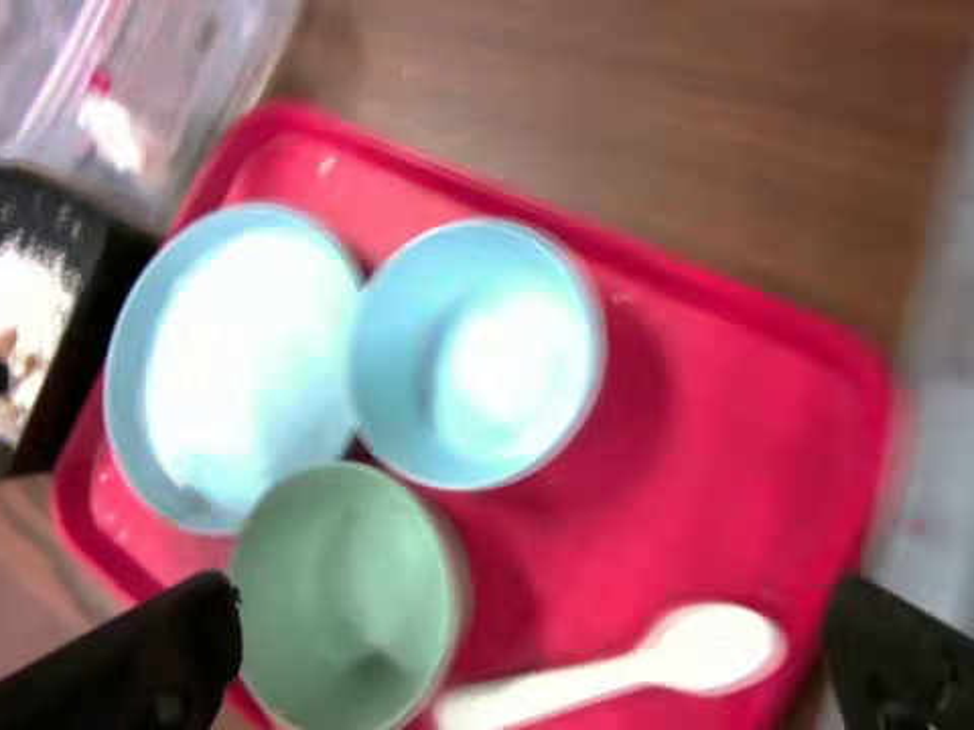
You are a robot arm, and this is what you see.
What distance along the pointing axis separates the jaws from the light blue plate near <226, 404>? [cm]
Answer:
26.7 cm.
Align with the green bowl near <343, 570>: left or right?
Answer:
Left.
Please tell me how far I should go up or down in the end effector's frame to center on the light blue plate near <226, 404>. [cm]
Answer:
Down: 11.1 cm.
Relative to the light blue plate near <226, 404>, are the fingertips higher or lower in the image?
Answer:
Lower.
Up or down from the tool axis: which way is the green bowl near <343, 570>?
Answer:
Down.
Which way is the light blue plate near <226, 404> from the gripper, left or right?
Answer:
Left.
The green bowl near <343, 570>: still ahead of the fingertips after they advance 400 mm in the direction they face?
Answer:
No.
